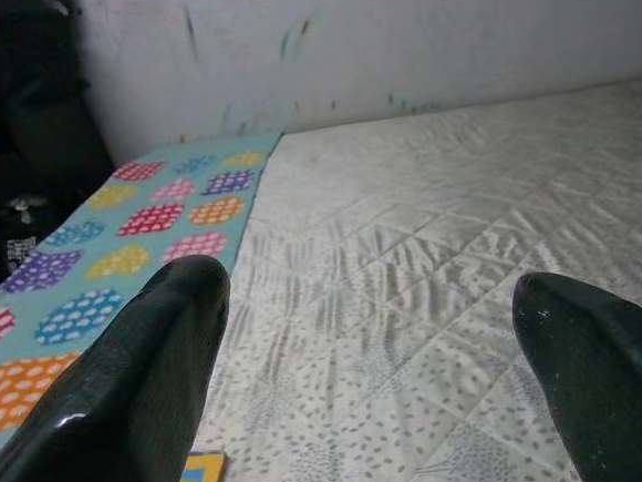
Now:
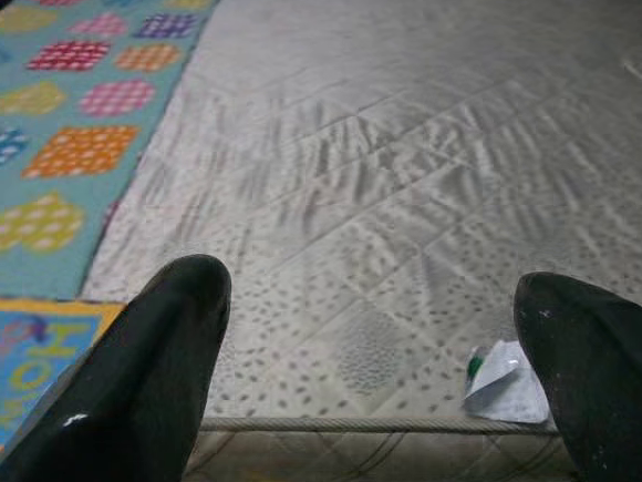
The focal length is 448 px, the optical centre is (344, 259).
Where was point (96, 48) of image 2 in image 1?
[173, 209]
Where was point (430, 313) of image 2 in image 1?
[539, 431]
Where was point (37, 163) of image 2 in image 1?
hidden
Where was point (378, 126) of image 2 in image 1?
[437, 243]
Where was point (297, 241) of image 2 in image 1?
[383, 367]
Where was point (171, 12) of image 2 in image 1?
[231, 170]
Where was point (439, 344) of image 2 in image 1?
[560, 466]
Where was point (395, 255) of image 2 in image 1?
[486, 371]
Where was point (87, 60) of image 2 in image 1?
[166, 221]
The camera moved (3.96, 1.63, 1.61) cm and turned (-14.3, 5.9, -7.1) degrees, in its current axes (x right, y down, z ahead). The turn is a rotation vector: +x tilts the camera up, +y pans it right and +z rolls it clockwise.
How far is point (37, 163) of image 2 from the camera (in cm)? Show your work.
Same point in image 1: hidden, so can't triangulate
Estimated depth: about 66.3 cm
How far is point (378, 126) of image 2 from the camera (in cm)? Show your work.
Same point in image 1: (437, 243)
Lens distortion: small
With the camera's turn undone = (437, 243) rotated by (14.3, -5.9, 7.1) degrees = (401, 138)
Shift in x = 401 - 378 = 23 px
Pixels from centre = 401 - 344 = 57 px
Depth = (focal length * move right - pixels from centre * move ahead) / shift = (448 * 3.96 - 57 * 1.61) / 23 = (1774.08 - 91.77) / 23 = 1682.31 / 23 = 73.1 cm
